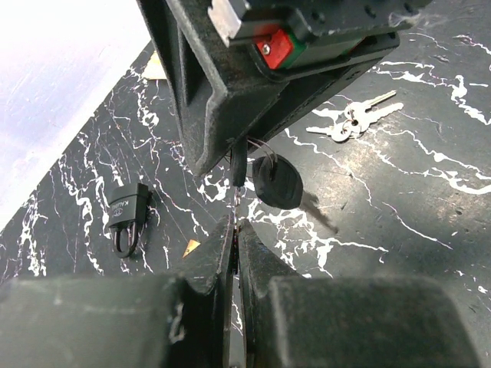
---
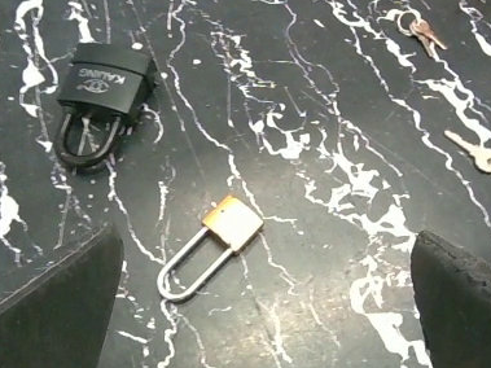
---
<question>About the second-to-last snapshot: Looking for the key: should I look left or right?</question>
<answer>right</answer>
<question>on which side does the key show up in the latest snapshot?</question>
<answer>right</answer>
